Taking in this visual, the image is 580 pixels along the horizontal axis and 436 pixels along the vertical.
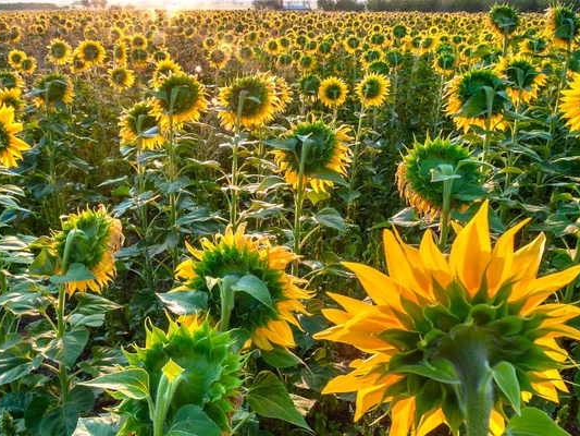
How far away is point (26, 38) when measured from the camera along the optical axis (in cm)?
1402

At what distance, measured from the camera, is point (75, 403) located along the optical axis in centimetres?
153

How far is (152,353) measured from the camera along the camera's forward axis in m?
0.62

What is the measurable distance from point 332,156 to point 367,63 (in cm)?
449

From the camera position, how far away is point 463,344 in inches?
19.6

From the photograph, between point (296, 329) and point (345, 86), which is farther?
point (345, 86)

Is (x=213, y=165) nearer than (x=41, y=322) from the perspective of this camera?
No

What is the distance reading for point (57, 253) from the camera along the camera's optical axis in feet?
4.79

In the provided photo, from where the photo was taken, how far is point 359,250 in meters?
3.01

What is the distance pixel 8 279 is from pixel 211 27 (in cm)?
1241

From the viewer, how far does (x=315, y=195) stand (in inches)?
80.5

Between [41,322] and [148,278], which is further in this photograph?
[148,278]

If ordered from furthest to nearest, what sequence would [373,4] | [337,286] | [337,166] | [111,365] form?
[373,4] > [337,286] > [337,166] > [111,365]

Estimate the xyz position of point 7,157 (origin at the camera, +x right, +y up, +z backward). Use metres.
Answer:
(-1.25, 0.27, -2.31)

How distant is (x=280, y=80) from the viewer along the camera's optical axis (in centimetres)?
291

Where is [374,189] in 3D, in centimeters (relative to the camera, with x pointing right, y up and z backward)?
(65, 22, -407)

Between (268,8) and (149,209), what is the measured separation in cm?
3730

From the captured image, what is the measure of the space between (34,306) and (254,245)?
0.90 metres

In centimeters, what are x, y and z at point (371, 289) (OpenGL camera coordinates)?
(9, -7, -55)

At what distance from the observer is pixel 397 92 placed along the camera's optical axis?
5.32 meters

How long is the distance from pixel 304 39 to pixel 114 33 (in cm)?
307

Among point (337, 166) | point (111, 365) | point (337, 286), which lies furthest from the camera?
point (337, 286)

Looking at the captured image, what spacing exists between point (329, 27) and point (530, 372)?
519 inches
